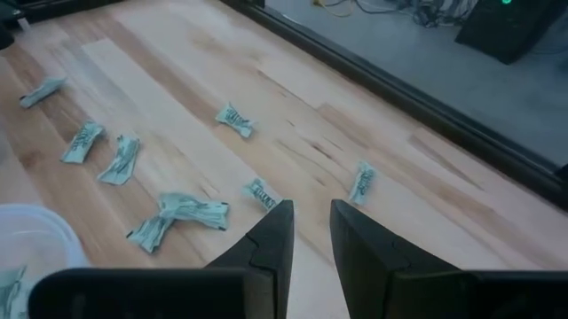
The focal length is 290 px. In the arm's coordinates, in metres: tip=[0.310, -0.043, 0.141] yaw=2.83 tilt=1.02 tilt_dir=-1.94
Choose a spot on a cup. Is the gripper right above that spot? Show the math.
Cup: at (35, 244)
Going straight down, the gripper lands at: (279, 304)
Offset right in the image ≈ -0.177 m
Offset up in the image ≈ 0.025 m
Image right, in the arm's axes = (cos(yaw), sin(yaw)) = (cos(2.83), sin(2.83)) = (-0.952, 0.307)
Image up, in the arm's axes = (-sin(yaw), cos(yaw)) = (-0.307, -0.952)
Move = offset right × image right + offset up × image up = -0.177 × (-0.952, 0.307) + 0.025 × (-0.307, -0.952) = (0.161, -0.078) m
New position = tip + move = (0.310, -0.043) + (0.161, -0.078) = (0.471, -0.121) m
Distance to move = √(0.161² + (-0.078)²) = 0.179 m
Lined up (within 0.02 m)? 0.179 ≥ 0.02, so no
